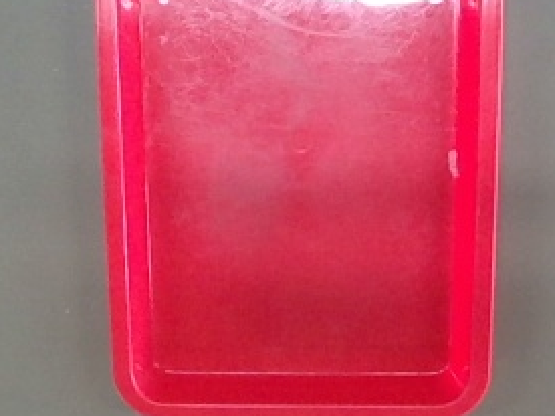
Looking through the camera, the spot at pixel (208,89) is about 54.7 cm away.
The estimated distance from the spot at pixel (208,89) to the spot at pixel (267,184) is 7.8 cm.
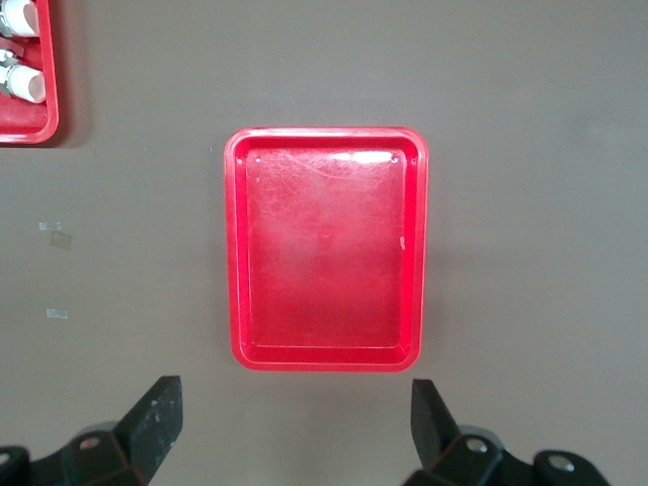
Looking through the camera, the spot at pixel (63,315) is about 58.5 cm away.
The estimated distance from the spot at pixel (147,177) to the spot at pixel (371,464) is 54.7 cm.
